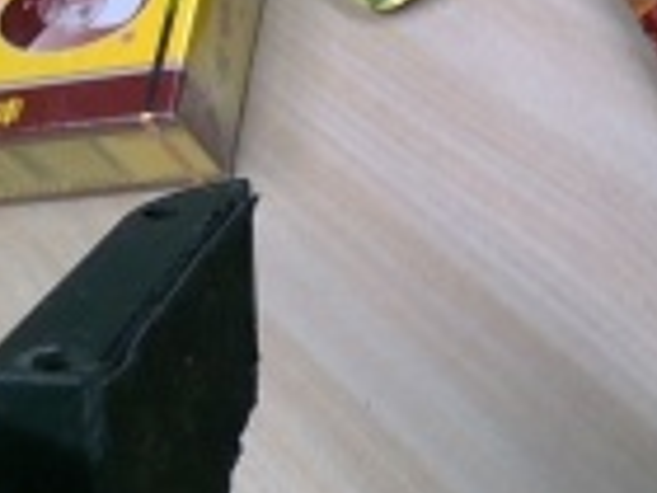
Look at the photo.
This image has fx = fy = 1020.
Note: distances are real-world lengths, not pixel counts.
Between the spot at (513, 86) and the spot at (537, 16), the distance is 0.7 inches.
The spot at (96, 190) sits 8.2 inches from the camera.
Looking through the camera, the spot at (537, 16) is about 7.6 inches away.
